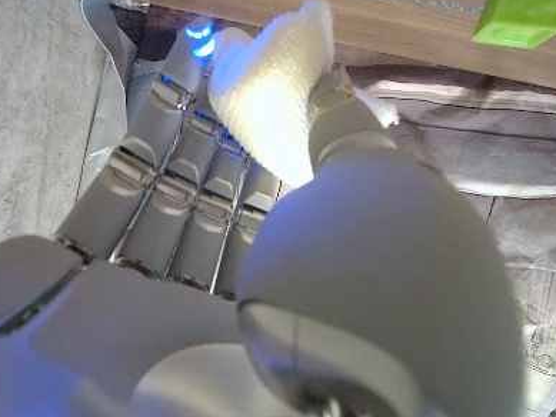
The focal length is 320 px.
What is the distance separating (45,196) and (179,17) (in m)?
0.440

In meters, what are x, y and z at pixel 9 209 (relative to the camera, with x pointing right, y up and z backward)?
(-0.448, -0.001, -0.456)

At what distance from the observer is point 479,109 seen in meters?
0.746

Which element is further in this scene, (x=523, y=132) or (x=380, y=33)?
(x=523, y=132)

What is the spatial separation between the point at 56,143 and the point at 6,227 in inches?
6.82

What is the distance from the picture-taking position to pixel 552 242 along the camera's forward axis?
827 millimetres

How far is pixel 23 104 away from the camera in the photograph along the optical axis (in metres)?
0.437

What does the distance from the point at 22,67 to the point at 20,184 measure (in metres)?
0.177

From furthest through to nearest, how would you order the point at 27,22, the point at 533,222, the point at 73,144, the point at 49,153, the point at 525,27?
the point at 533,222 > the point at 73,144 > the point at 49,153 > the point at 27,22 > the point at 525,27

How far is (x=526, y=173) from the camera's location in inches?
30.81

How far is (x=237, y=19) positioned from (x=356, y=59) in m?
0.249

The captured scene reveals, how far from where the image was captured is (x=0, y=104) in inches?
15.52

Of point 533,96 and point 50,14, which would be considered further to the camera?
point 533,96

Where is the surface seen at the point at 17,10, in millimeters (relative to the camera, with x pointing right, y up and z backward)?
(-368, 262, -388)

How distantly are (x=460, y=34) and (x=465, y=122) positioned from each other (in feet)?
0.852

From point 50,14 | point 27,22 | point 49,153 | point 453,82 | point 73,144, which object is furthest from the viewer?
point 453,82

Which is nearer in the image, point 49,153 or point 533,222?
point 49,153

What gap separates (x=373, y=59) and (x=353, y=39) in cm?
7.0

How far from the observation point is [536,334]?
0.867 m

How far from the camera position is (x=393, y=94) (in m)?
0.716

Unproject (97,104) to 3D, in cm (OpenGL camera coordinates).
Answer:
(-40.8, 21.8, -65.8)

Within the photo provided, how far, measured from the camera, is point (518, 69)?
0.651 meters

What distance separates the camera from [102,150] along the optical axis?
2.192ft
